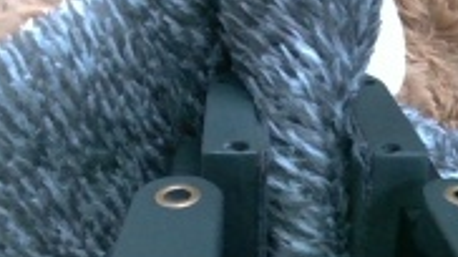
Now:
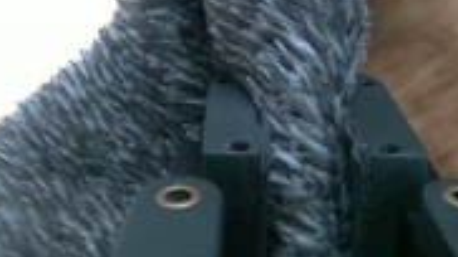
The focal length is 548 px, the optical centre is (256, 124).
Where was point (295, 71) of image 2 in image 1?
moved
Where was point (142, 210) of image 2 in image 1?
on the gripper
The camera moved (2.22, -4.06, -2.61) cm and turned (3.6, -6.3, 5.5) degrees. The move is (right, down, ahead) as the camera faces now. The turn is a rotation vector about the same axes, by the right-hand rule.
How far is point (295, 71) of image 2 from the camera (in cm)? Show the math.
In image 1: it moved, so can't triangulate
Depth ~ 9.5 cm
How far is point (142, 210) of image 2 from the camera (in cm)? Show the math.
In image 1: it moves with the camera, so can't triangulate
Depth ~ 7.2 cm
